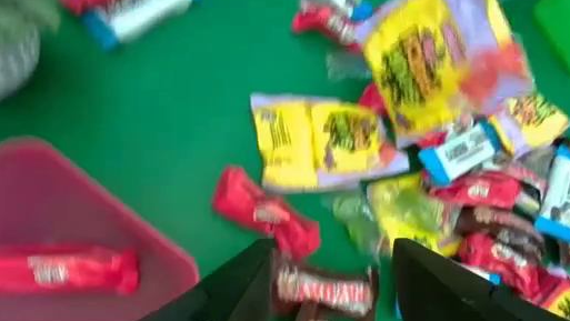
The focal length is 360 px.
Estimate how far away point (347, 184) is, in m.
0.293
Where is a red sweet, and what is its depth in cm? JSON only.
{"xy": [259, 211], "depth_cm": 25.1}
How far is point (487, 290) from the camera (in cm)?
7.0
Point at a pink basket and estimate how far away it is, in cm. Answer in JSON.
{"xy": [22, 199], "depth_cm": 22.4}
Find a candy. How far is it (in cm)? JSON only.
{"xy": [30, 269], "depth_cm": 20.9}
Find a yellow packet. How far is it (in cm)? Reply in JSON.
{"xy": [531, 122], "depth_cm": 33.0}
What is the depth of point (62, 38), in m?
0.270
